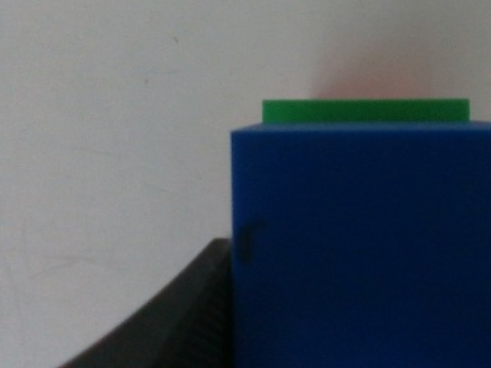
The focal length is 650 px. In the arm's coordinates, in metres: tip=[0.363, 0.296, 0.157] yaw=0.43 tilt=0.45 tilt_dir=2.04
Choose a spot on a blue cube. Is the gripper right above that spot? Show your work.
Blue cube: at (393, 247)
Spot straight below the gripper: (382, 295)
Gap right in the picture ≈ 0.001 m
Gap up in the picture ≈ 0.010 m
Picture right, in the arm's axes = (cos(yaw), sin(yaw)) = (cos(0.43), sin(0.43)) = (0.909, 0.417)
Picture up, in the arm's axes = (-sin(yaw), cos(yaw)) = (-0.417, 0.909)
Move = gap right × picture right + gap up × picture up = 0.001 × (0.909, 0.417) + 0.010 × (-0.417, 0.909) = (-0.003, 0.010) m
Target = tip + move = (0.363, 0.296) + (-0.003, 0.010) = (0.360, 0.306) m
Distance to move = √((-0.003)² + 0.010²) = 0.010 m
Lined up (within 0.02 m)? 0.010 < 0.02, so yes
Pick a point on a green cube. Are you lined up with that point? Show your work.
Green cube: at (364, 110)
Spot straight below the gripper: (382, 295)
Gap right in the picture ≈ -0.004 m
Gap up in the picture ≈ 0.049 m
Picture right, in the arm's axes = (cos(yaw), sin(yaw)) = (cos(0.43), sin(0.43)) = (0.909, 0.417)
Picture up, in the arm's axes = (-sin(yaw), cos(yaw)) = (-0.417, 0.909)
Move = gap right × picture right + gap up × picture up = -0.004 × (0.909, 0.417) + 0.049 × (-0.417, 0.909) = (-0.024, 0.043) m
Target = tip + move = (0.363, 0.296) + (-0.024, 0.043) = (0.339, 0.339) m
Distance to move = √((-0.024)² + 0.043²) = 0.049 m
Lined up (within 0.02 m)? 0.049 ≥ 0.02, so no
